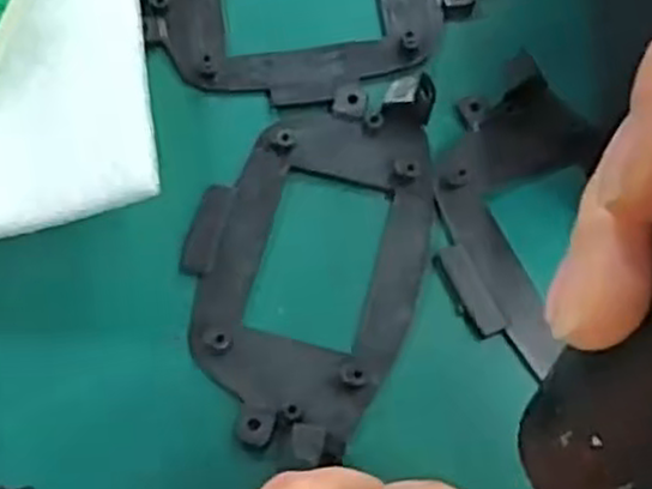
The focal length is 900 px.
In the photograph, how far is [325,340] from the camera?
263mm

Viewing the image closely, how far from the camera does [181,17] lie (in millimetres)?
306

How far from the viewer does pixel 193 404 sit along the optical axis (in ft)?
0.840

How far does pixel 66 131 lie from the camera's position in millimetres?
266

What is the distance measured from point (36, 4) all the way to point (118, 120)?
0.047 meters

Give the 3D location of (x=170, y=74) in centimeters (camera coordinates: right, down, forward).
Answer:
(-5.1, -5.6, 29.6)

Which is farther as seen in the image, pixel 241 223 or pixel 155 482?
pixel 241 223

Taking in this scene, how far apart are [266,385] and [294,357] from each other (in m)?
0.012

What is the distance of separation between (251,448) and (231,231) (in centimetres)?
6.7

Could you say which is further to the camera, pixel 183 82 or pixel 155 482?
pixel 183 82

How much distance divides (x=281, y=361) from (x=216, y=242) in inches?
1.68

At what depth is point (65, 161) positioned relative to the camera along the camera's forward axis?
26.4 cm

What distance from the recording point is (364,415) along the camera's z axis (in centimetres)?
25.5

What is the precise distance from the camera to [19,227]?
26.6 centimetres

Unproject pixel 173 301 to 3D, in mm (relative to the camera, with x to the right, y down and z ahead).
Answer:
(-46, 17, 268)

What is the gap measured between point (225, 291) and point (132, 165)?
4.6 centimetres

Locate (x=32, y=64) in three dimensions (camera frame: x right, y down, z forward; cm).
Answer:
(-8.9, -5.5, 27.0)

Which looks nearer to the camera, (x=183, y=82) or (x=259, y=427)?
(x=259, y=427)

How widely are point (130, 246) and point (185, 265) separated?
18mm

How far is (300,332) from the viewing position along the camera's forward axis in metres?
0.265

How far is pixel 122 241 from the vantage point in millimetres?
273
